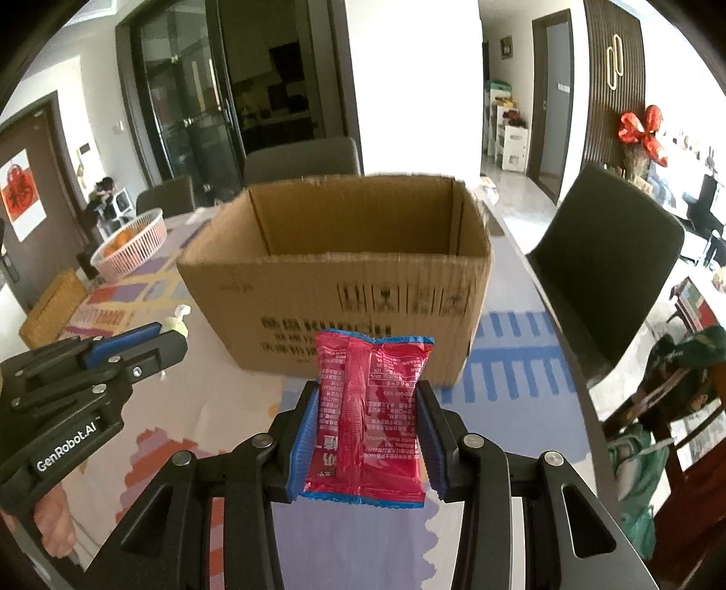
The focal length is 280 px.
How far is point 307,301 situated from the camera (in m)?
0.188

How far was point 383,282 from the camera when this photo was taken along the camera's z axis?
0.544ft

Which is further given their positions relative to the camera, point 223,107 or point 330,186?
point 223,107

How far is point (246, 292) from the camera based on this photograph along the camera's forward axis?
19.0cm

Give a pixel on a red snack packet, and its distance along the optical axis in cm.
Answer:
[369, 413], 11.1 cm

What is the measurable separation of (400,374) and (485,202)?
0.560 meters

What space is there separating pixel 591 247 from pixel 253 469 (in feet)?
2.476

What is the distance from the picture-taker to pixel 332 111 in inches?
48.34

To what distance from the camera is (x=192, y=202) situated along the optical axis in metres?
0.737

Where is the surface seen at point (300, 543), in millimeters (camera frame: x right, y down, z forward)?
(-54, 185, 163)

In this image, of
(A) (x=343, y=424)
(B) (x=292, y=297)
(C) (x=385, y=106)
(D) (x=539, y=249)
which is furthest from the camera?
(C) (x=385, y=106)

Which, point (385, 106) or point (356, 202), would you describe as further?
point (385, 106)

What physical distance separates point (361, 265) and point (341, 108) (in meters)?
1.445

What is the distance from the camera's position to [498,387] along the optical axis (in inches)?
9.77

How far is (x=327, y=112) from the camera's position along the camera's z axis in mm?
1245

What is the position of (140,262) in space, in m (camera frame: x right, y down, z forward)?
(-0.558, -0.124, 0.514)

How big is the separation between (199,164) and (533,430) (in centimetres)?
208.7

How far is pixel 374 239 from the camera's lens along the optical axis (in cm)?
30.5
